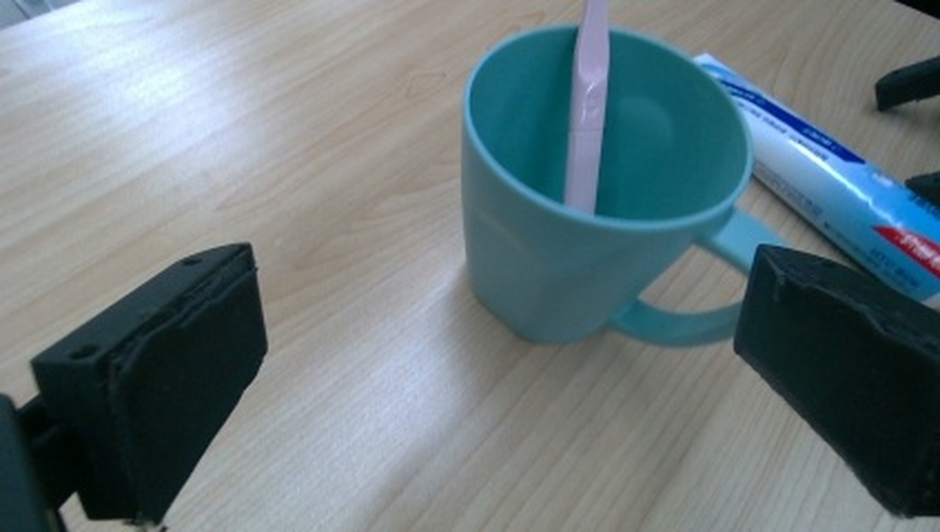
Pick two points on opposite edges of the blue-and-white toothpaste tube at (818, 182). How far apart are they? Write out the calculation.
True size ≈ 3.7 cm
Opposite edges: (799, 211), (842, 147)
Size in pixels = √((842 − 799)² + (211 − 147)²) = 77 px
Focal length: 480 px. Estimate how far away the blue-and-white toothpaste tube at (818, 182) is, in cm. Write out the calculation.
Distance from the camera = focal length × true size / size in pixels = 480 × 3.7 / 77 = 23.1 cm
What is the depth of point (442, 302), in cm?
22.0
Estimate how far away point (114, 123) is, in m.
0.26
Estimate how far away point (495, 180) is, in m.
0.13
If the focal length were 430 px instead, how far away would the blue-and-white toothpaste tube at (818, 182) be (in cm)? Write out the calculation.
Distance from the camera = focal length × true size / size in pixels = 430 × 3.7 / 77 = 20.7 cm
